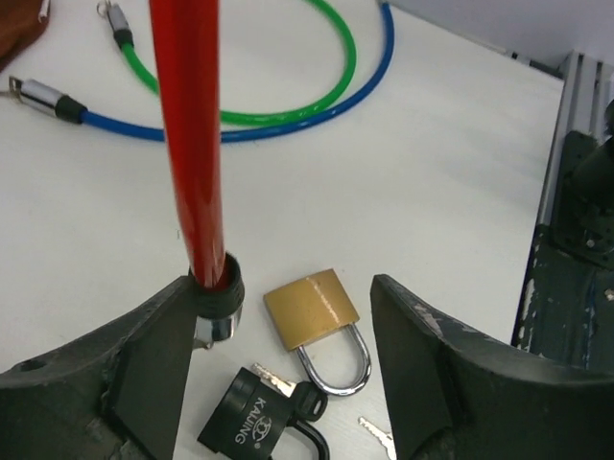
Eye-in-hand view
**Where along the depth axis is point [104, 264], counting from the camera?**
Approximately 340 millimeters.

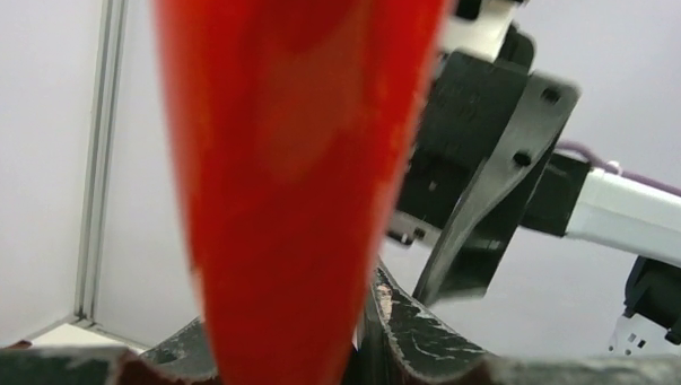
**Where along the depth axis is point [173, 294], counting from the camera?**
Approximately 890 millimeters.

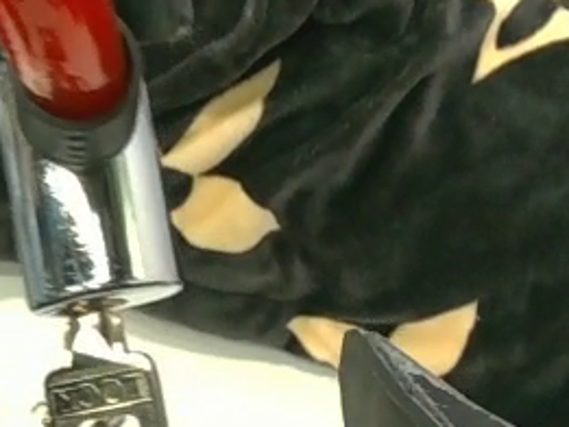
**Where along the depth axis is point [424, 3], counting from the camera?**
Approximately 548 millimeters.

